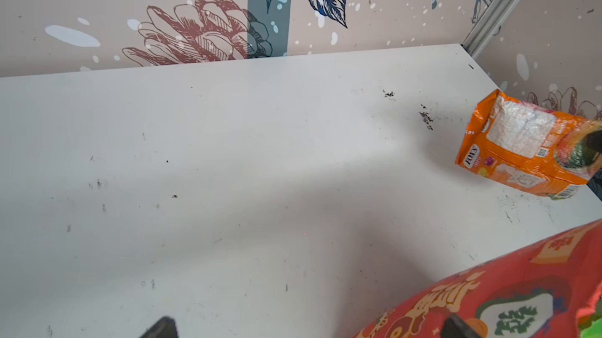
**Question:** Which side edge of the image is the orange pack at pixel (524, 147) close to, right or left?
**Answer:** Right.

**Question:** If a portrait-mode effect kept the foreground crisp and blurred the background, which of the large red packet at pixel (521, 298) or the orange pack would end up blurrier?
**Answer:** The orange pack.

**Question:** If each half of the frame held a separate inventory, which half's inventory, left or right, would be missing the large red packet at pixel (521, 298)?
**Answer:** Left.

